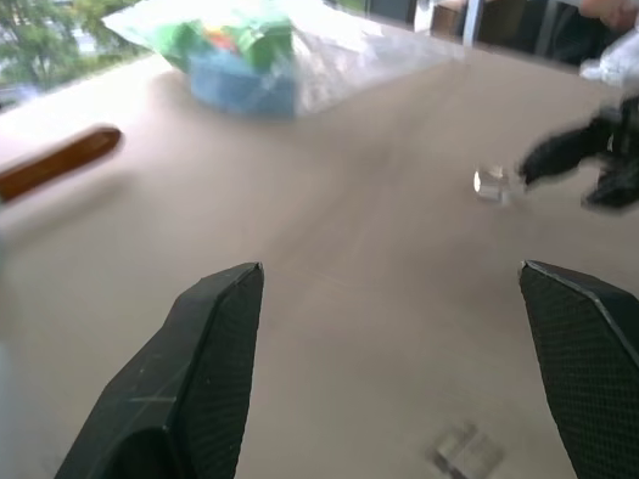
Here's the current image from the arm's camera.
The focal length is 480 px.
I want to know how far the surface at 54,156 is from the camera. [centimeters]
39.3 centimeters.
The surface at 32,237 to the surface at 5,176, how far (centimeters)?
5.3 centimeters.
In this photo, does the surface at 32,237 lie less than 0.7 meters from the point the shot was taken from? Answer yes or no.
Yes.
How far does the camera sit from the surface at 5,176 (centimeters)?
36.8 centimeters.
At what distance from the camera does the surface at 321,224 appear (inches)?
15.4 inches.
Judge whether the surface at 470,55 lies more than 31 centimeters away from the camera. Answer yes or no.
Yes.
